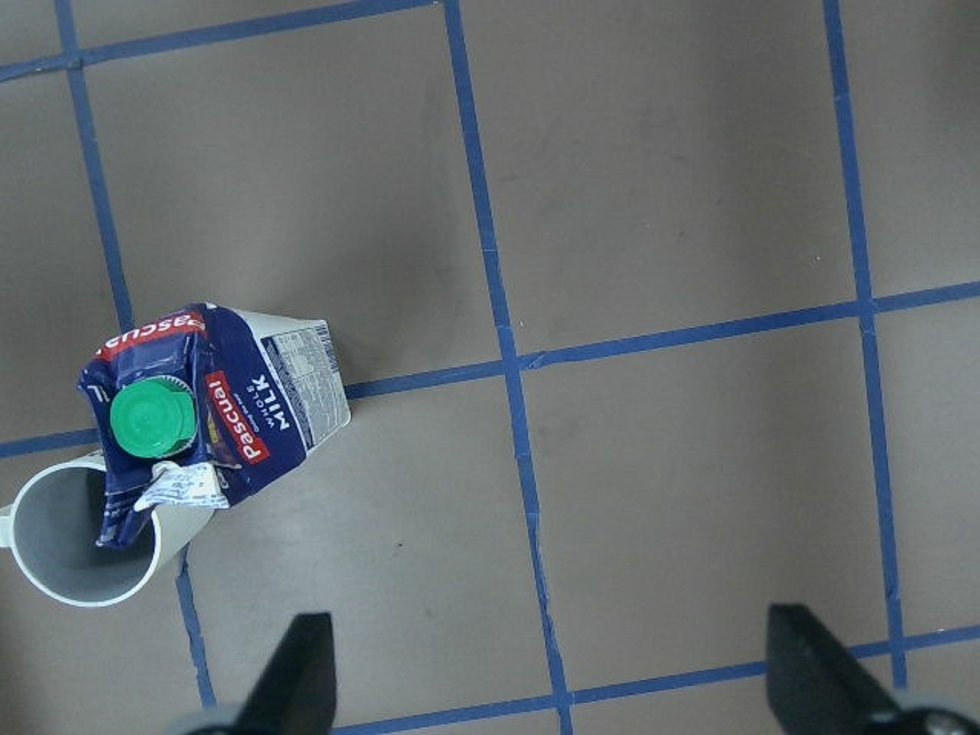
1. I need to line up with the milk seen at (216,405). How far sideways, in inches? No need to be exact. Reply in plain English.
I need to move sideways to line up with the milk seen at (216,405), and the move is 5 inches to the left.
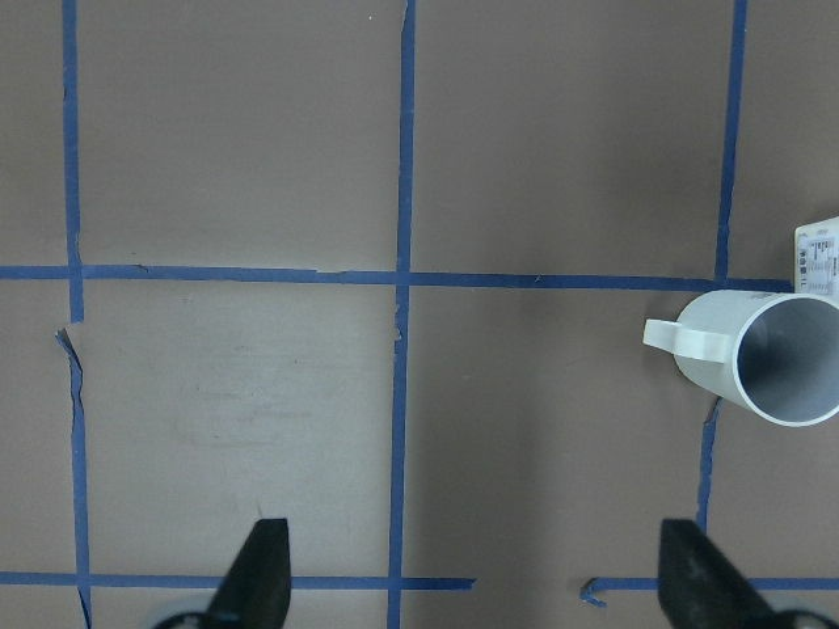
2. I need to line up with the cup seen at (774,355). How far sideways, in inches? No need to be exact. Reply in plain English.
I need to move sideways to line up with the cup seen at (774,355), and the move is 10 inches to the right.
